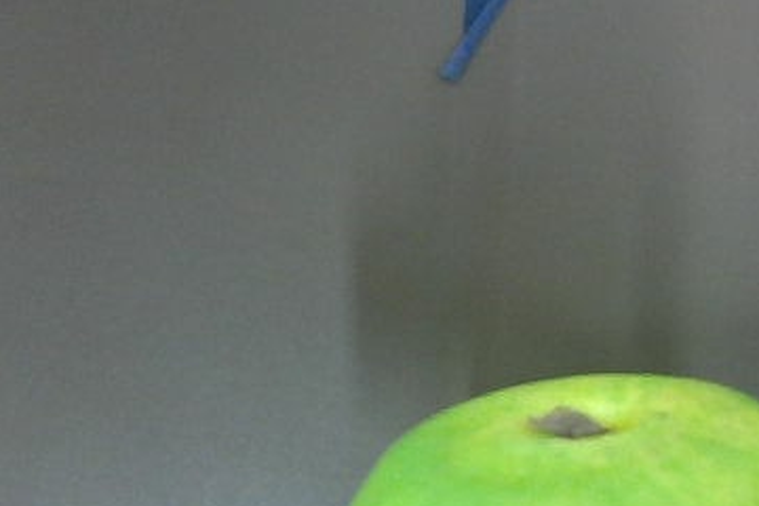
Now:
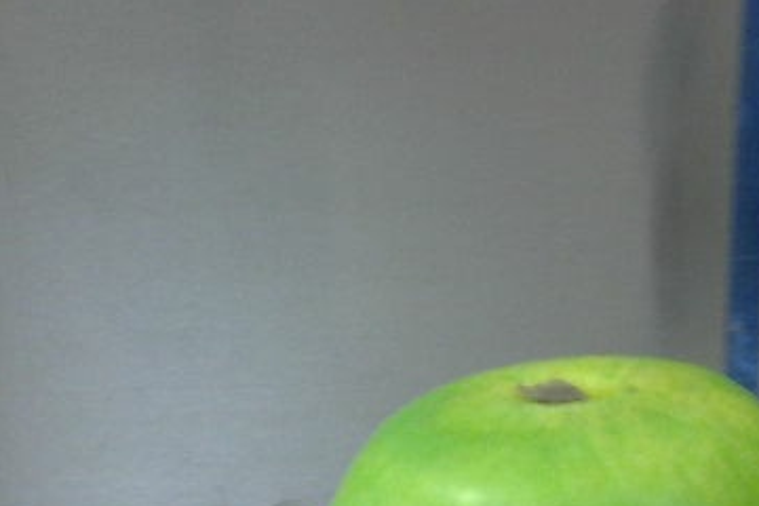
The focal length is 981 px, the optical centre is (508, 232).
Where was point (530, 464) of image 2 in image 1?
moved
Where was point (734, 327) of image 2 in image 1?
out of view
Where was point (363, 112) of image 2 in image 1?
out of view
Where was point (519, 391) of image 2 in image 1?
moved
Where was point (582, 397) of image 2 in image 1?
moved
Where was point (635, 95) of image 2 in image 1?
out of view
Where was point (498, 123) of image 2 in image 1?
out of view
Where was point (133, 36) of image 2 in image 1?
out of view
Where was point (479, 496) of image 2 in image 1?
moved
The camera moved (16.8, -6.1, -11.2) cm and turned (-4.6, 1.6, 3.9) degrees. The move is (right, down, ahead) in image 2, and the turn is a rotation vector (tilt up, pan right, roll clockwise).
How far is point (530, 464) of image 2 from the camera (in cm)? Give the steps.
Same point in image 1: it moved, so can't triangulate
Estimated depth ≈ 13.4 cm
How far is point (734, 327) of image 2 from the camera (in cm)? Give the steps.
Same point in image 1: out of view, so can't triangulate
Estimated depth ≈ 26.5 cm
